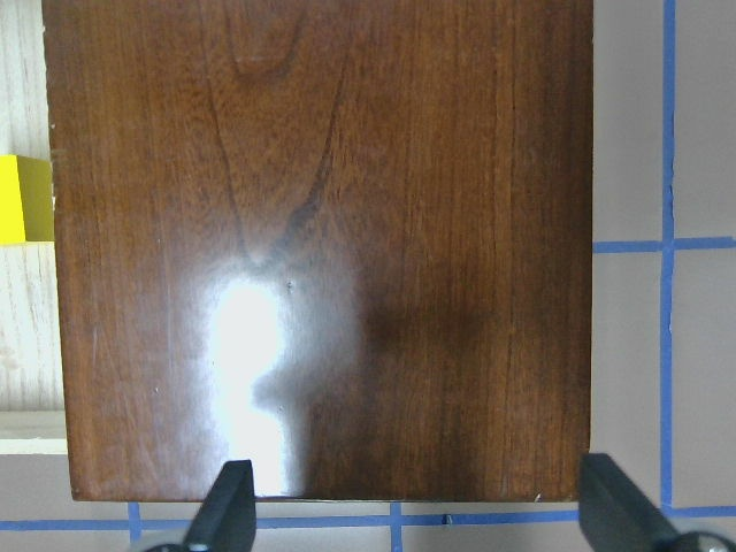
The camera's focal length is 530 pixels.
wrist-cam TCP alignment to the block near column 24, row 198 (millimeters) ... 212 to the left, 86 up
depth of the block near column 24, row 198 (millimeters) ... 304
